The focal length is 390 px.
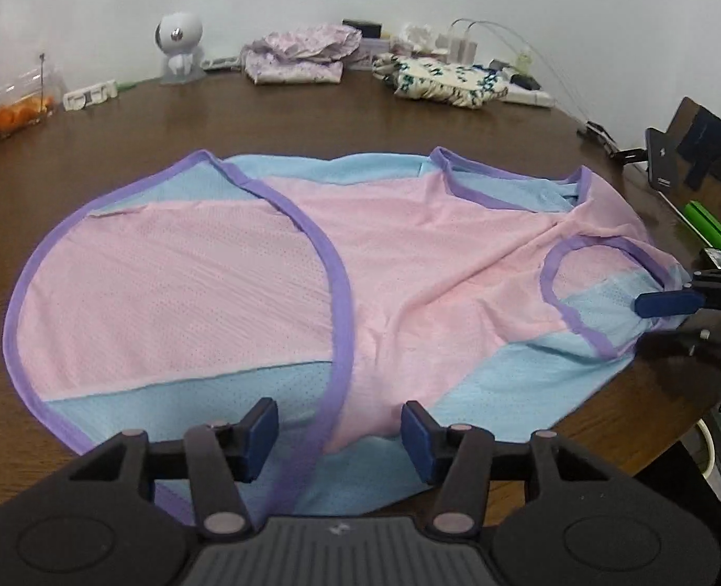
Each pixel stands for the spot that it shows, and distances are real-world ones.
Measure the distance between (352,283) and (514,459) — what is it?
0.146m

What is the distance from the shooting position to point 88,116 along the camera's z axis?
433 millimetres

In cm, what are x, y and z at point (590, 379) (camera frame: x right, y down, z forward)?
(13.3, 4.7, 19.0)

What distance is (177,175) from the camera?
0.963 ft

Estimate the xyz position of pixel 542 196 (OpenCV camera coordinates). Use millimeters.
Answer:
(176, -95, 337)

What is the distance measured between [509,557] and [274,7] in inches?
31.55

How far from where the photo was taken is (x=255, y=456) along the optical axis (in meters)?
0.104

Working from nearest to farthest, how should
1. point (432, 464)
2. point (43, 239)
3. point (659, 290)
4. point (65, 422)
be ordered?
point (432, 464)
point (65, 422)
point (43, 239)
point (659, 290)

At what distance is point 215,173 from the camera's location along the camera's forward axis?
0.296 m

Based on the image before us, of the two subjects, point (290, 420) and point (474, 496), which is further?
point (290, 420)

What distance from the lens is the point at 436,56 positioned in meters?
0.644

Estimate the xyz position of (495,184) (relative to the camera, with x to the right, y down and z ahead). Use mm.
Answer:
(126, -101, 336)

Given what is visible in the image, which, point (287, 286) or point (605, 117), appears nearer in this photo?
point (287, 286)

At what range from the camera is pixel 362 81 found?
57.1 centimetres

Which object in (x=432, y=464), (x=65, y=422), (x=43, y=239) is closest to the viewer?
(x=432, y=464)

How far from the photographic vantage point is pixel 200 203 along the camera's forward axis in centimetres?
26.0

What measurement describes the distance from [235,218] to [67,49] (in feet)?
2.180

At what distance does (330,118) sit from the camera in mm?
420

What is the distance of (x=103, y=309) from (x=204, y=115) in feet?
1.055

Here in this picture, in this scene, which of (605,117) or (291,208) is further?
(605,117)

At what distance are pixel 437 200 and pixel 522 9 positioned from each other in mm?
748

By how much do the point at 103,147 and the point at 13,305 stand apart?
24.8 cm

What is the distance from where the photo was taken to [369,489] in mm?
141
